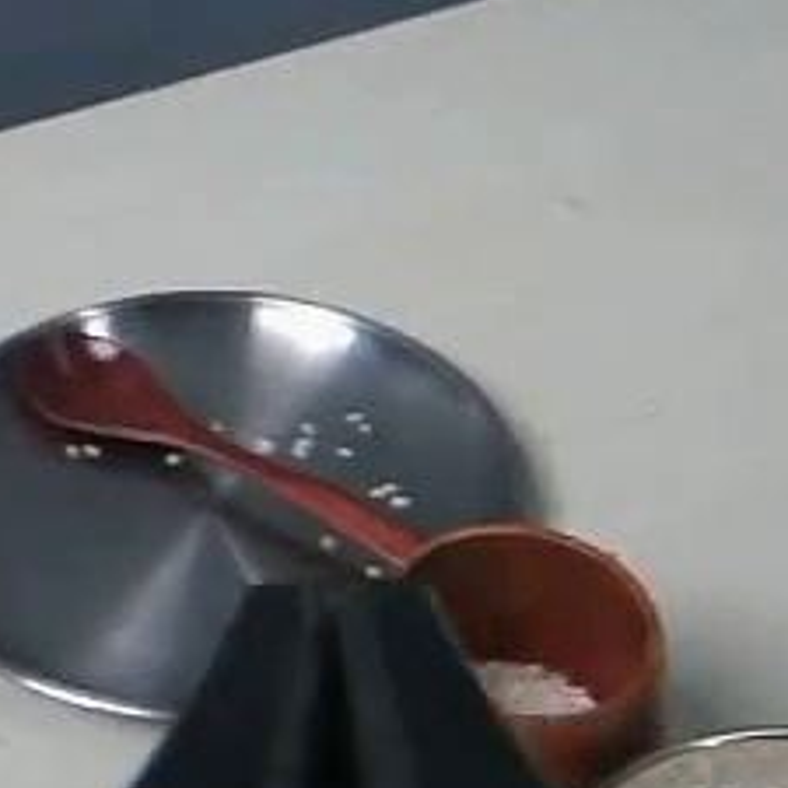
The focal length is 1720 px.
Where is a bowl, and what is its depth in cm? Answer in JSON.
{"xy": [523, 593], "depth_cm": 44.9}
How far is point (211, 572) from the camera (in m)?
0.533
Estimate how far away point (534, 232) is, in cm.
70.5
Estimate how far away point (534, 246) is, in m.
0.695
